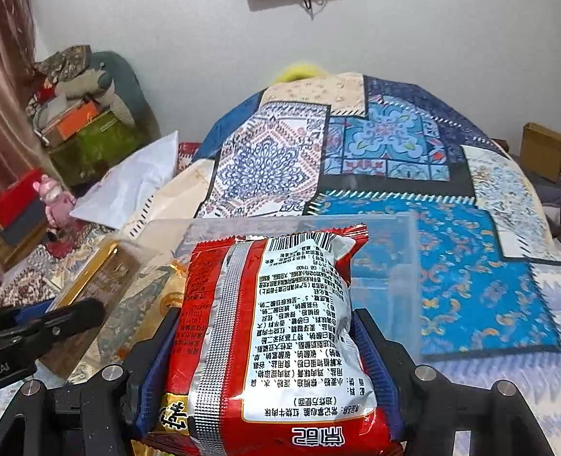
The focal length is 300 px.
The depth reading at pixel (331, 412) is 6.5 centimeters.
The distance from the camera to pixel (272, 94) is 53.5 centimeters.
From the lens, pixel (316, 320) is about 8.5 centimeters away.
